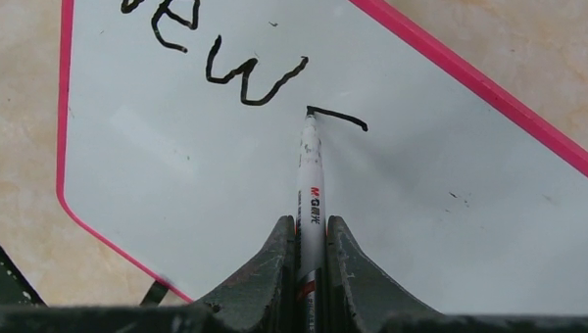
Judging by eye, the spot at 17,2 is 14.7 inches from the camera.
Comparing the spot at 272,208 with the spot at 286,146, the nearer to the camera is the spot at 286,146.
The depth of the spot at 542,190 is 6.1 inches.
